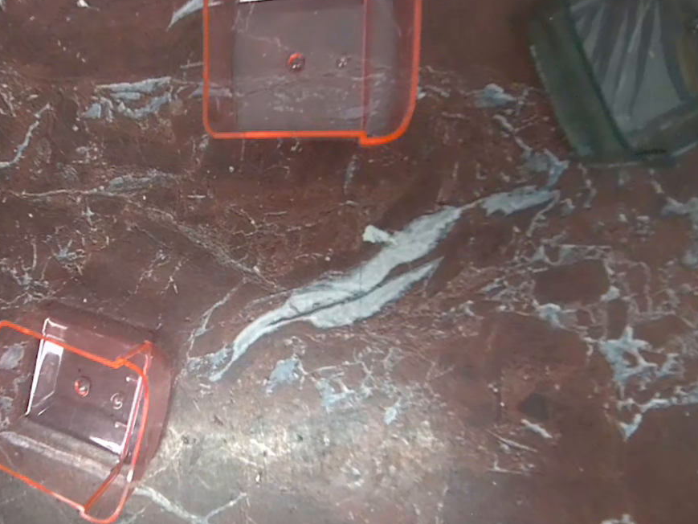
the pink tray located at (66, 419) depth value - 19.8 cm
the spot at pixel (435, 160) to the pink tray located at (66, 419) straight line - 16.7 cm
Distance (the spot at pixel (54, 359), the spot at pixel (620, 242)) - 20.3 cm
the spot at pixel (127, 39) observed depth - 18.3 cm
